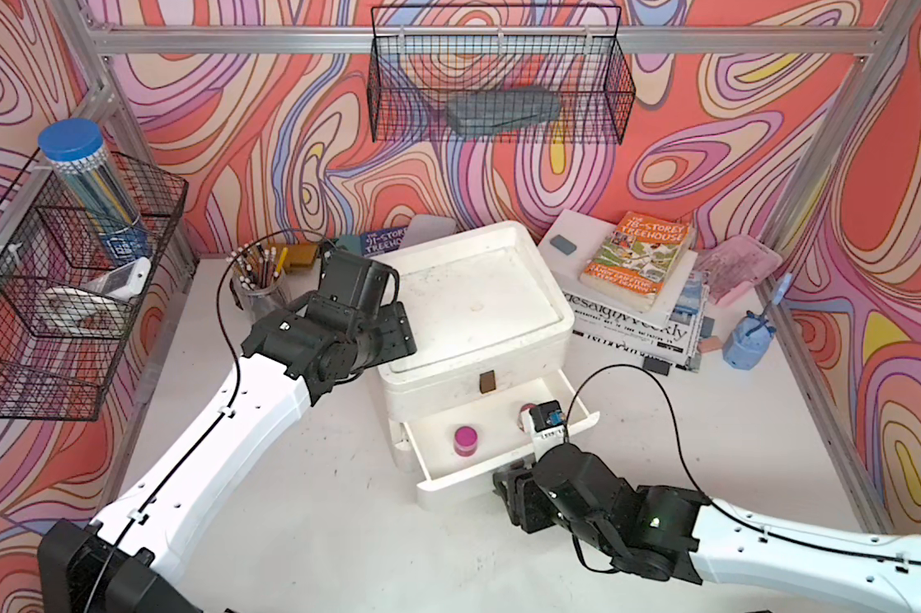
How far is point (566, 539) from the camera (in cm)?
87.6
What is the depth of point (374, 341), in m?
0.676
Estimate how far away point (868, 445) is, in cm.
97.9
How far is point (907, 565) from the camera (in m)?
0.453
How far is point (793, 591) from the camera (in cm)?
50.7
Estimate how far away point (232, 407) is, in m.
0.487
